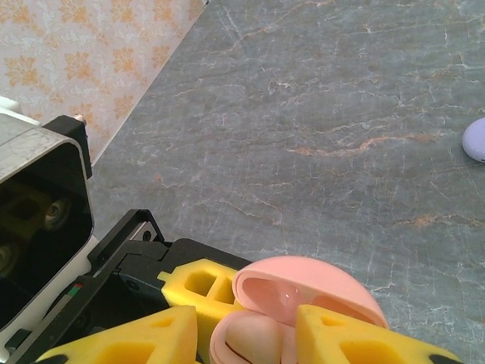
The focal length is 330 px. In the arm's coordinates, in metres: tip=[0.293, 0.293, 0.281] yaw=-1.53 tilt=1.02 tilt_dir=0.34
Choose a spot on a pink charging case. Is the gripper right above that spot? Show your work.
Pink charging case: pixel (274, 285)
Where the gripper would land: (256, 322)
Offset right in the image ≈ 0.005 m
Offset up in the image ≈ 0.012 m
Image right, in the arm's axes = (cos(yaw), sin(yaw)) = (cos(-1.53), sin(-1.53)) = (0.041, -0.999)
Image up, in the arm's axes = (-sin(yaw), cos(yaw)) = (0.999, 0.041)
Move = offset right * image right + offset up * image up = 0.005 * (0.041, -0.999) + 0.012 * (0.999, 0.041) = (0.012, -0.005) m
New position = tip + move = (0.293, 0.293) + (0.012, -0.005) = (0.305, 0.288) m
Distance to move = sqrt(0.012^2 + (-0.005)^2) = 0.013 m
Lined up (within 0.02 m)? 0.013 < 0.02, so yes
